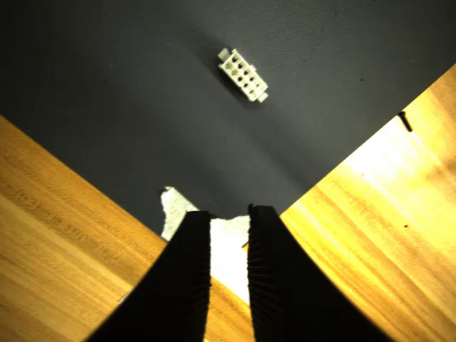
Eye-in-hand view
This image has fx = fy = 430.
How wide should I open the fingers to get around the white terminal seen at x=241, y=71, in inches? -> 0.5 inches.
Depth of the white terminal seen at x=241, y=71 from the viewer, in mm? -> 221 millimetres.
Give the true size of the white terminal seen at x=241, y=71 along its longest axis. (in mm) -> 33 millimetres.
